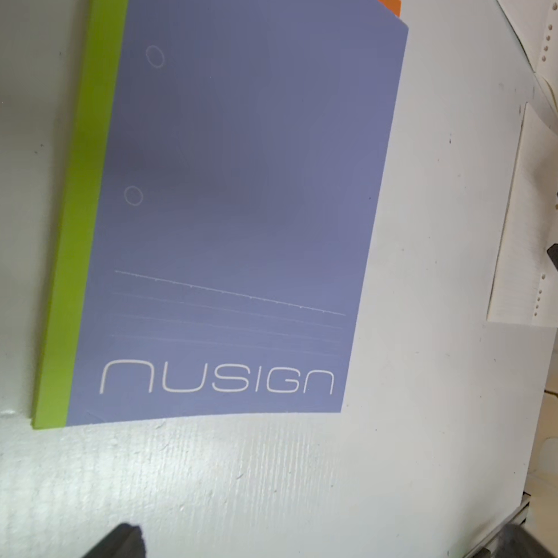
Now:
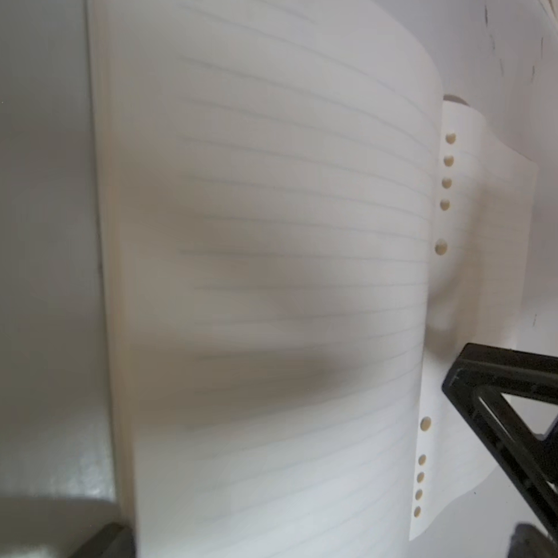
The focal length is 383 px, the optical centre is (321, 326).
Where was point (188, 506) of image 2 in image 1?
[384, 283]
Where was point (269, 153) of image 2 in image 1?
[433, 152]
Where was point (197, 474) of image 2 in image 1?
[389, 272]
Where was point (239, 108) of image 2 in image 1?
[428, 133]
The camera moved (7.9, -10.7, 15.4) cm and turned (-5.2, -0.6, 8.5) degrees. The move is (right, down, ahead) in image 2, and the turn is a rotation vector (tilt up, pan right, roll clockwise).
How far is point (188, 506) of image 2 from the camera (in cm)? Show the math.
Same point in image 1: (384, 283)
Lens distortion: small, but non-square pixels can throw off triangulation
Depth ~ 11.0 cm
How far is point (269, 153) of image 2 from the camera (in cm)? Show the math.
Same point in image 1: (433, 152)
Lens distortion: small, but non-square pixels can throw off triangulation
Depth ~ 11.1 cm
